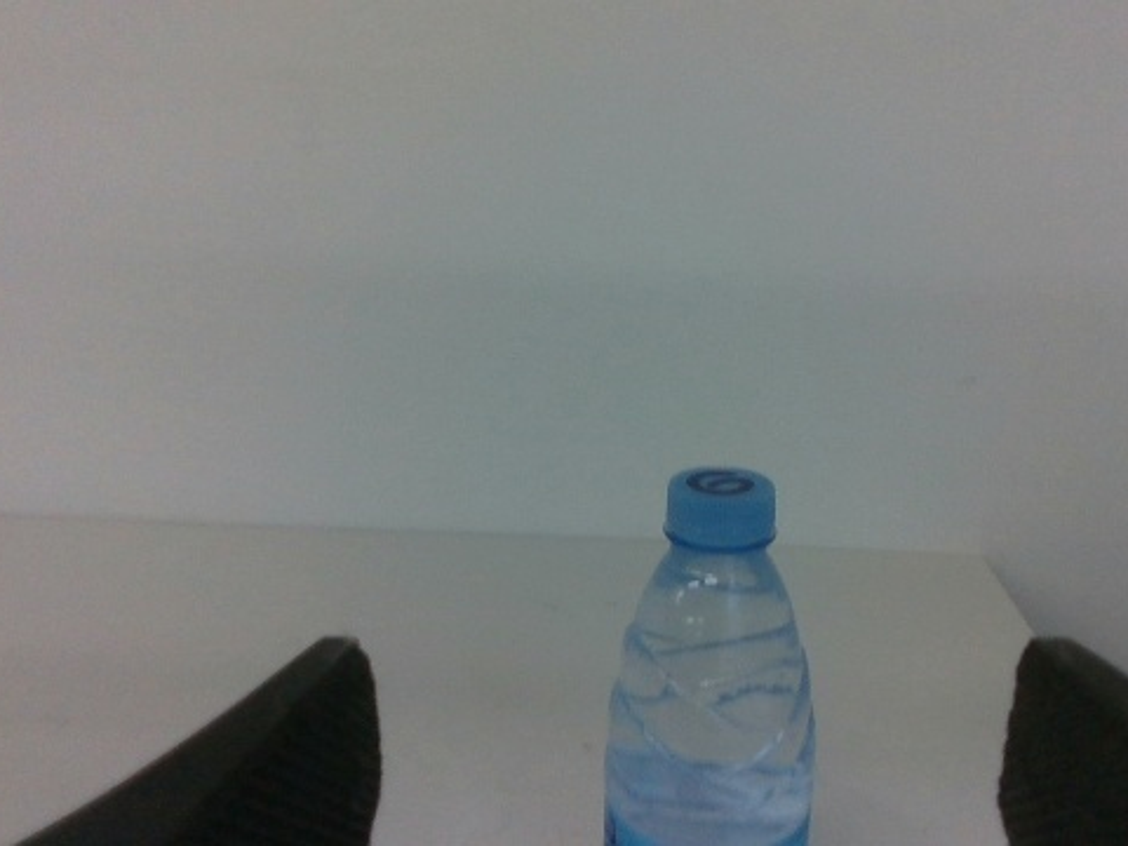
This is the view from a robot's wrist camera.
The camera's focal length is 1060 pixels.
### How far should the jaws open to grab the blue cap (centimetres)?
3.0

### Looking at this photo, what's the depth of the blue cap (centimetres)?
29.9

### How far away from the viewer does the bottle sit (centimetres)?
29.7

